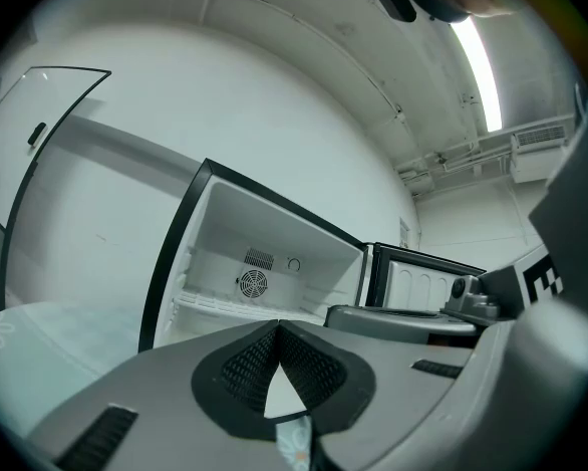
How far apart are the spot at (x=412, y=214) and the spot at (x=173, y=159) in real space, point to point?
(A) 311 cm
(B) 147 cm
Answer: (A) 311 cm
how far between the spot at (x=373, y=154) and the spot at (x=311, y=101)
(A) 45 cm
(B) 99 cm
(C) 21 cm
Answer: (B) 99 cm
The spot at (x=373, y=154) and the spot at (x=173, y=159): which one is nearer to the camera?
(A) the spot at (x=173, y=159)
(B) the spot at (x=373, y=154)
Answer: (A) the spot at (x=173, y=159)
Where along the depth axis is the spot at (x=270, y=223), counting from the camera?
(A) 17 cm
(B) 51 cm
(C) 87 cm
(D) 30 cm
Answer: (D) 30 cm
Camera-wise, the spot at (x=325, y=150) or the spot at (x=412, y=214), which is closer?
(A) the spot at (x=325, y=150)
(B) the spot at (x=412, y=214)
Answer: (A) the spot at (x=325, y=150)
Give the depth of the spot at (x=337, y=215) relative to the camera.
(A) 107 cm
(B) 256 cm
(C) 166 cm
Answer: (A) 107 cm
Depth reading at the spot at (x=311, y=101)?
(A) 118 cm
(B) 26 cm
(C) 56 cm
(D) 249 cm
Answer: (A) 118 cm
